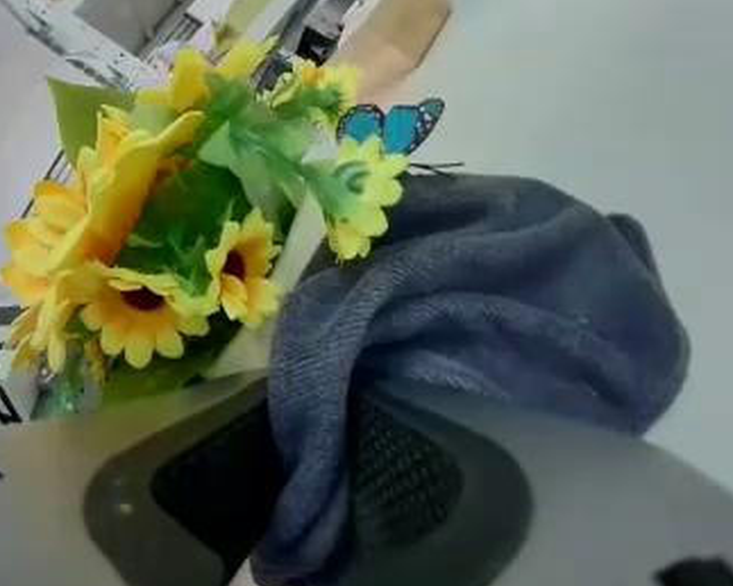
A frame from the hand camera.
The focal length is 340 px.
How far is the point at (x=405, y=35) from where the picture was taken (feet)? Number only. 1.1
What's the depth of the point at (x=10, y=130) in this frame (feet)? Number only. 11.8
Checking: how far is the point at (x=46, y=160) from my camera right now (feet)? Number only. 13.7
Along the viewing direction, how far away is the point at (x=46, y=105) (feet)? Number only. 12.4
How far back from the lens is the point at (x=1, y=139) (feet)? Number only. 11.7
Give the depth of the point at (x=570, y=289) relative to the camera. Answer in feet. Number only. 0.4
